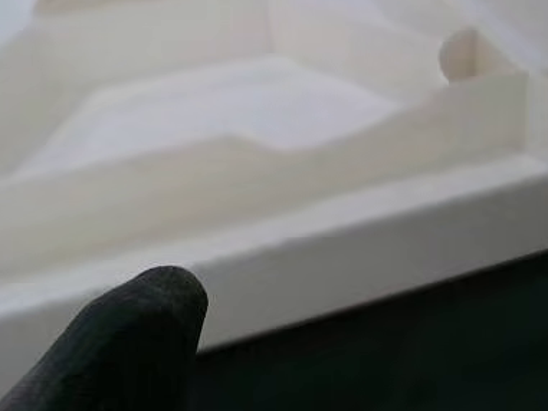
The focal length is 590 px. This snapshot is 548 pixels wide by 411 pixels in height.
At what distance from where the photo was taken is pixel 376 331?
0.175 meters

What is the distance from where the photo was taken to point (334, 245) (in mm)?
159

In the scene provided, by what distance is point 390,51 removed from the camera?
0.769 ft

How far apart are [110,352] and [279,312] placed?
0.327ft

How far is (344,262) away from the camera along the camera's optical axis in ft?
0.536

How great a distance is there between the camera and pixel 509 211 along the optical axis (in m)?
0.165

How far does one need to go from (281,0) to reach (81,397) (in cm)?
23.3

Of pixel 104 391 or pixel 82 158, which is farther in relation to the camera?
pixel 82 158

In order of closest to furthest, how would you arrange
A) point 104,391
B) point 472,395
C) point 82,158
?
point 104,391 → point 472,395 → point 82,158

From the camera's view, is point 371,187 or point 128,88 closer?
point 371,187

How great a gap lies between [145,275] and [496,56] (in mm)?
176

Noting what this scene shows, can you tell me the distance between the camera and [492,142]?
0.665 ft

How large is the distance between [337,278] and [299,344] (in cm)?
2.5

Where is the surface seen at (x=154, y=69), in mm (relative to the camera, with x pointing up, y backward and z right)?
(63, -282, -55)

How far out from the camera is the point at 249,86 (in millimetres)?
271

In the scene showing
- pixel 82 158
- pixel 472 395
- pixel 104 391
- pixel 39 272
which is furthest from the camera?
pixel 82 158

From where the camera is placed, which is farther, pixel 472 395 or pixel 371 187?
pixel 371 187

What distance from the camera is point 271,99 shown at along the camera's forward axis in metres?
0.261

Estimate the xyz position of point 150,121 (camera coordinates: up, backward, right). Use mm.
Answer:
(36, -258, -52)

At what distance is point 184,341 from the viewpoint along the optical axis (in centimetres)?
9.1

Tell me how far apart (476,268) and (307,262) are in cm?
5.7

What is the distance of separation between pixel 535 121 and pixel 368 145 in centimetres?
6.0

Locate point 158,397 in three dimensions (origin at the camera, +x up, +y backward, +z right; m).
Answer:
(-0.026, -0.082, -0.016)
